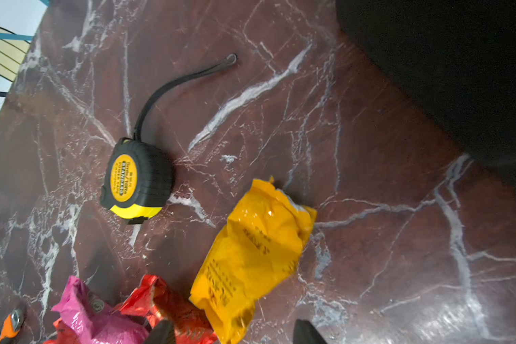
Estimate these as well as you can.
Is the pink sachet @ (112, 336) more than 300 mm from the gripper's fingertips in a straight line? Yes or no?
Answer:
no
which way should the gripper go, right or left, to line up with the tape measure @ (136, 187)?
Answer:
left
Within the camera frame, is the pink sachet @ (112, 336) situated up or down from the tape measure @ (136, 187)?
Answer:
down
